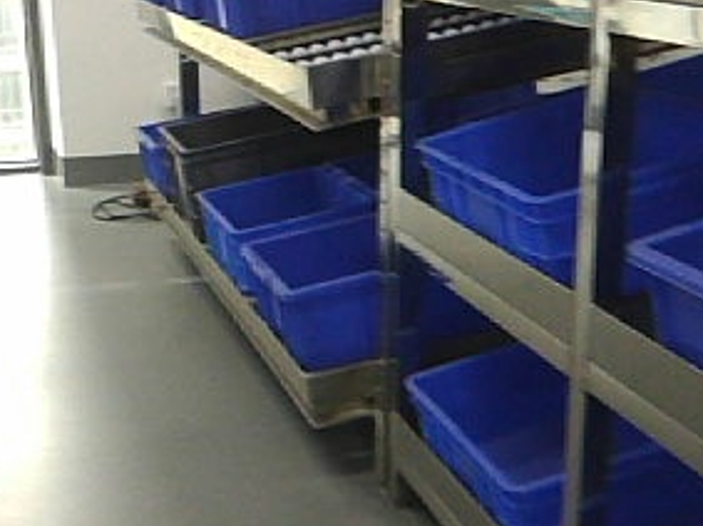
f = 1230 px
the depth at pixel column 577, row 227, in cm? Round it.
152 cm
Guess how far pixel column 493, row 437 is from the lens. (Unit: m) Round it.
1.96 m
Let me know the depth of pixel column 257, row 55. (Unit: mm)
2358 mm
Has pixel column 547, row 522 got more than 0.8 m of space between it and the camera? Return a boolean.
true
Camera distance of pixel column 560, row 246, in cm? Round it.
154 cm
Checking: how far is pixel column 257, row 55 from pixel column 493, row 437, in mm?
875 mm
